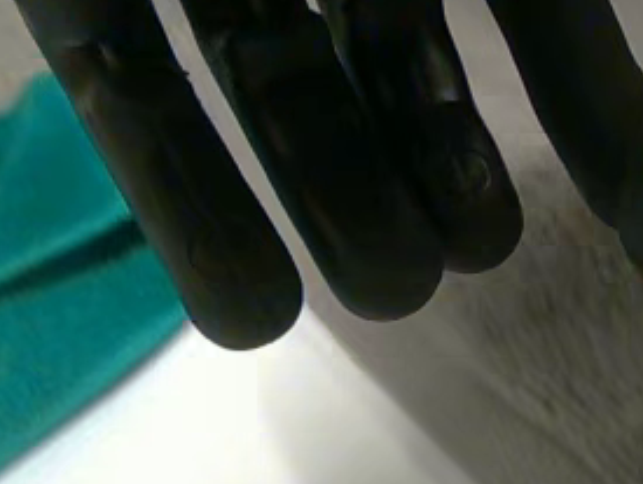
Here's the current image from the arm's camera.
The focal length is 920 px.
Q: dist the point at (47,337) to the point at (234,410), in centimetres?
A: 8.4 cm.
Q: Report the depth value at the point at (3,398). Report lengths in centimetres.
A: 29.4 cm.
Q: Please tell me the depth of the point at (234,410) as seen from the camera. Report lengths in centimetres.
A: 23.9 cm.
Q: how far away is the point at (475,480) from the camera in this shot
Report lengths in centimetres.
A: 17.2 cm.
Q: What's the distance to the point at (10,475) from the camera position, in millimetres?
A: 283 mm.
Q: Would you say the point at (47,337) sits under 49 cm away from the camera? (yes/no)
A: Yes.
